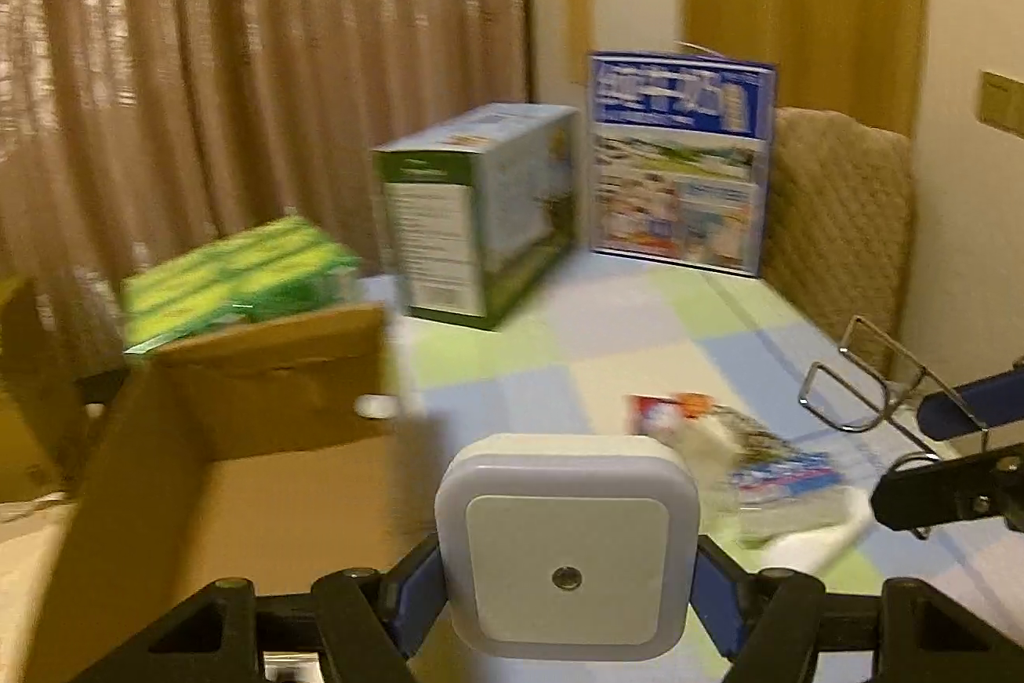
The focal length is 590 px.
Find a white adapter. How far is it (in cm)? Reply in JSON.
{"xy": [566, 539], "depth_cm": 12.8}
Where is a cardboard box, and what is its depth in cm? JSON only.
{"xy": [478, 189], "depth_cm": 53.6}
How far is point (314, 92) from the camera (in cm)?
126.0
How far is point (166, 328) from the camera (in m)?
0.477
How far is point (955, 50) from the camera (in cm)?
70.4
